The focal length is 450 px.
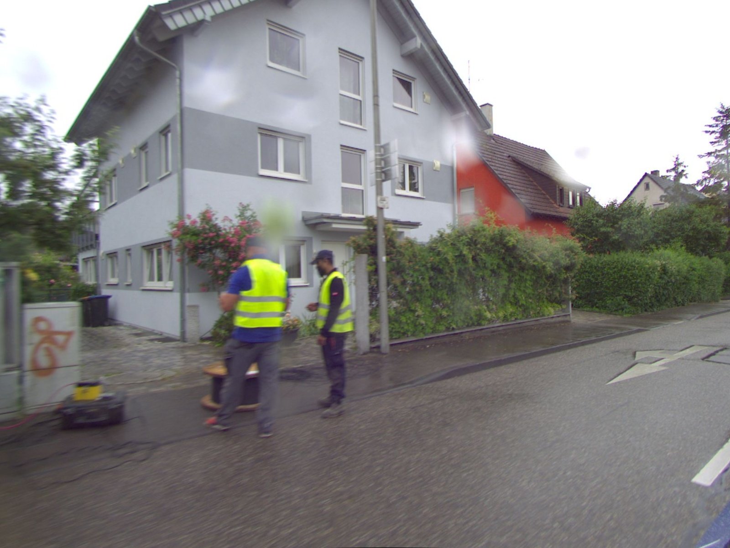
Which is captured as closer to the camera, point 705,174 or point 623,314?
point 623,314

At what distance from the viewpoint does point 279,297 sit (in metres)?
4.16

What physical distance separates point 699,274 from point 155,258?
22808 mm

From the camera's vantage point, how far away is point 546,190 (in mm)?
23014

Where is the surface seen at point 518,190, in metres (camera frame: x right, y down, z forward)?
(7.25, -3.75, 20.85)

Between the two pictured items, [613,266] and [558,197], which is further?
[558,197]

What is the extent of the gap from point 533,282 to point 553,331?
154cm

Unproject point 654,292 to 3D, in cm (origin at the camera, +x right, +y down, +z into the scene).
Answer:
(1012, 64, 1530)

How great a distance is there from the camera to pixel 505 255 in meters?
10.5

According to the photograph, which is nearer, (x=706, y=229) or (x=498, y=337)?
(x=498, y=337)

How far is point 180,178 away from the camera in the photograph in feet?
35.7

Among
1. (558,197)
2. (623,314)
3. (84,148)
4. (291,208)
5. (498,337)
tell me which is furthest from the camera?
(558,197)

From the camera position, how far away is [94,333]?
13071mm

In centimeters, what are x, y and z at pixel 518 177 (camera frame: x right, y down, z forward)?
(771, -464, 2230)

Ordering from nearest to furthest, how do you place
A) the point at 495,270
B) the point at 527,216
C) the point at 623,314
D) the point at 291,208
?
the point at 495,270 → the point at 291,208 → the point at 623,314 → the point at 527,216

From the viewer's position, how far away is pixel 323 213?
13.3 meters

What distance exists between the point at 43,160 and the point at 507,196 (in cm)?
1929

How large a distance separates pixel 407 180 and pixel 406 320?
820cm

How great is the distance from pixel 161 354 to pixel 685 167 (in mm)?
39741

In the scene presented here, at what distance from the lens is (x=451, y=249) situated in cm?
909

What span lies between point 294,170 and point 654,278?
12.7 m

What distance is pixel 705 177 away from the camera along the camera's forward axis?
3543 cm

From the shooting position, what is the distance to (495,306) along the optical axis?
33.8 ft
